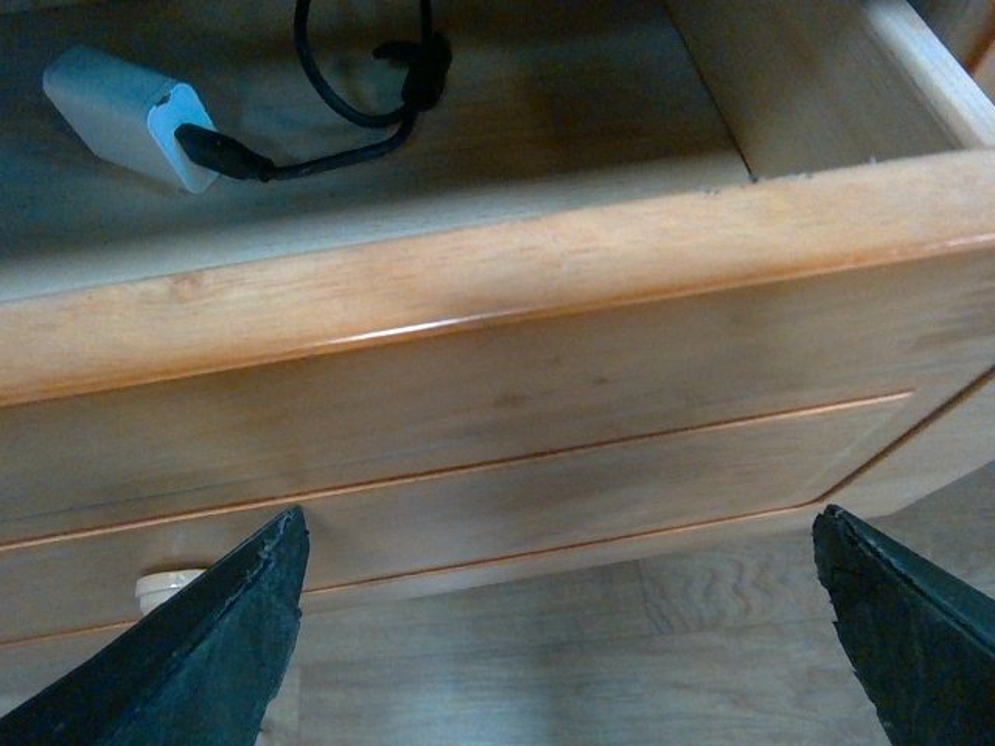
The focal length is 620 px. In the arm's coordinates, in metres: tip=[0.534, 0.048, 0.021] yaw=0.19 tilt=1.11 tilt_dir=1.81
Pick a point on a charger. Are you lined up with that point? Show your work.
Charger: pixel (128, 97)
Going straight down, the gripper lands at: (558, 716)
Error right in the picture ≈ -0.135 m
Error up in the picture ≈ 0.153 m
Picture right, in the arm's axes = (cos(yaw), sin(yaw)) = (cos(0.19), sin(0.19)) = (0.982, 0.189)
Picture up, in the arm's axes = (-sin(yaw), cos(yaw)) = (-0.189, 0.982)
Move = error right × picture right + error up × picture up = -0.135 × (0.982, 0.189) + 0.153 × (-0.189, 0.982) = (-0.161, 0.125) m
New position = tip + move = (0.534, 0.048) + (-0.161, 0.125) = (0.373, 0.173) m
Distance to move = √((-0.161)² + 0.125²) = 0.204 m
Lined up (within 0.02 m)? 0.204 ≥ 0.02, so no
